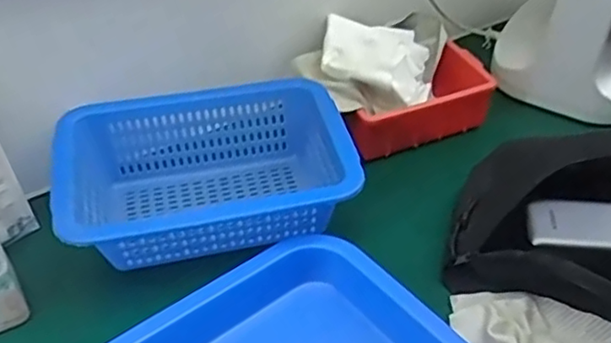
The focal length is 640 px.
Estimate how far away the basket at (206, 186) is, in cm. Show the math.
Edge pixels: (50, 200), (360, 158)
Actual span ~ 26.1 cm
Span in the image = sqrt((360 - 50)**2 + (200 - 158)**2) = 313 px
Depth = focal length * actual span / span in the image = 640 * 26.1 / 313 = 53.4 cm
